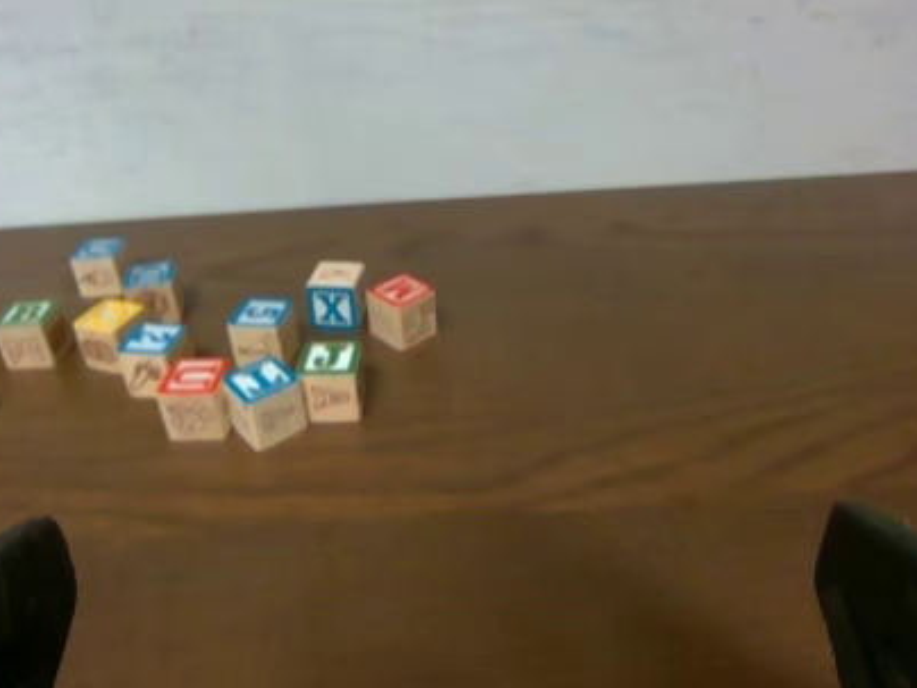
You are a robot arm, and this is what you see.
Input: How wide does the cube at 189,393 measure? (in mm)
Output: About 33 mm
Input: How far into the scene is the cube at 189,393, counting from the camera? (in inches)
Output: About 14.2 in
